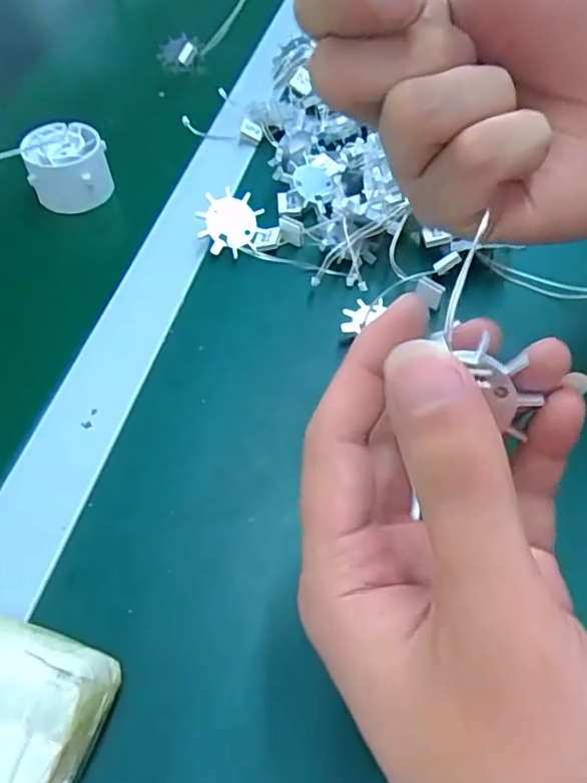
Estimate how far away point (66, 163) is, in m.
0.36
